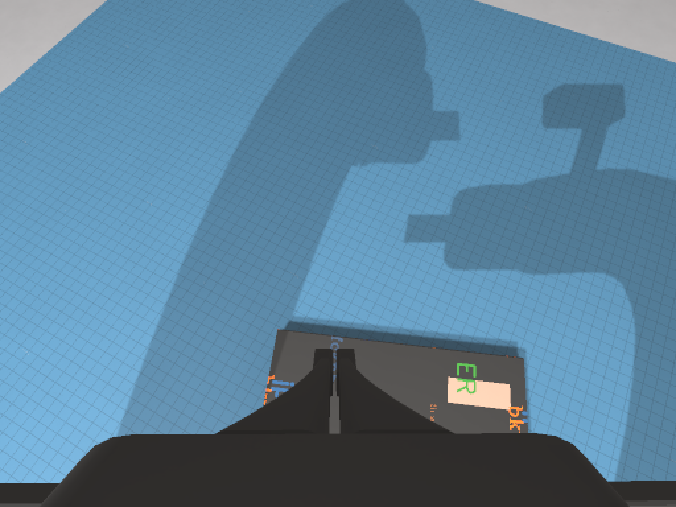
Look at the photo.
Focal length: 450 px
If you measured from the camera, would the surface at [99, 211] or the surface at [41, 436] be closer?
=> the surface at [41, 436]
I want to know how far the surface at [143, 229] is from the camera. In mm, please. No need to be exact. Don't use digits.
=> three hundred ninety millimetres
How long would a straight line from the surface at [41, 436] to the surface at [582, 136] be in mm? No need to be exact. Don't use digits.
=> five hundred twenty millimetres
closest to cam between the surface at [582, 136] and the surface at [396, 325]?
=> the surface at [396, 325]
